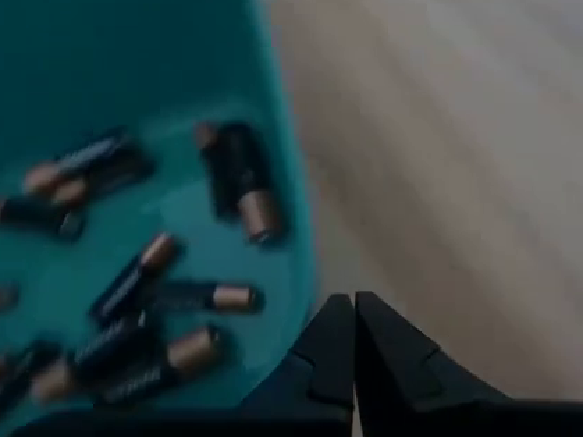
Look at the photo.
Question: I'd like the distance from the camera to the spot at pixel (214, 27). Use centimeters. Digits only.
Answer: 16.9

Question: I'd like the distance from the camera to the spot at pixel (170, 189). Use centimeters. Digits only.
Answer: 18.9

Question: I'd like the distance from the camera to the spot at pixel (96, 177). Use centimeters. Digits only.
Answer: 19.4

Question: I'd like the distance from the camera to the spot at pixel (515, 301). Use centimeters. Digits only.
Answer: 14.6

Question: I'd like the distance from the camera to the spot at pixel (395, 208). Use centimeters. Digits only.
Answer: 16.7

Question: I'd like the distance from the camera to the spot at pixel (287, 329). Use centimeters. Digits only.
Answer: 15.8

